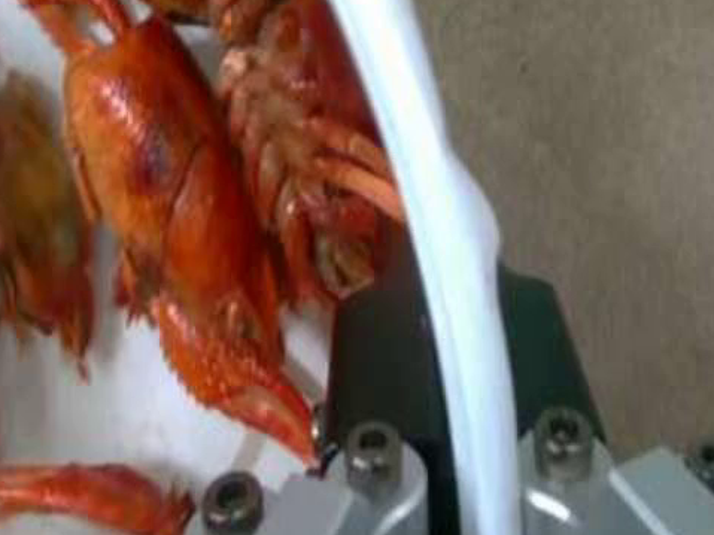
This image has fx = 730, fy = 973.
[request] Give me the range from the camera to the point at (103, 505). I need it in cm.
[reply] 18.0 cm
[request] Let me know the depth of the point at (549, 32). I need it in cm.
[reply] 71.1 cm
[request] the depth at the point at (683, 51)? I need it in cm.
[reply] 66.0 cm
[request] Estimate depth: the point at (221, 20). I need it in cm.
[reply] 15.0 cm
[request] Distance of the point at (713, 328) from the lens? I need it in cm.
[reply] 68.8 cm
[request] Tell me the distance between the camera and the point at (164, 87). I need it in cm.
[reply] 14.9 cm
